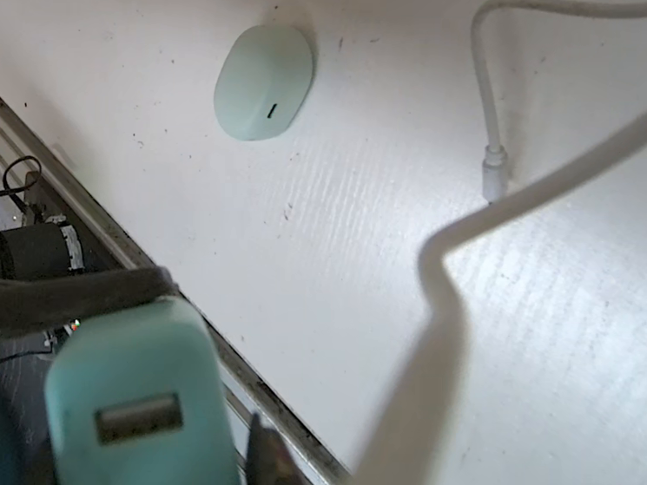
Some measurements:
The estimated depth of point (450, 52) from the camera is 24 cm.
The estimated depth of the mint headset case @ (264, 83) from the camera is 28 cm.
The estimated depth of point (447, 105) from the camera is 25 cm.
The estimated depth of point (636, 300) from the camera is 23 cm.
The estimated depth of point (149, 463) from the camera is 9 cm.
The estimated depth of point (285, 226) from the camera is 31 cm.
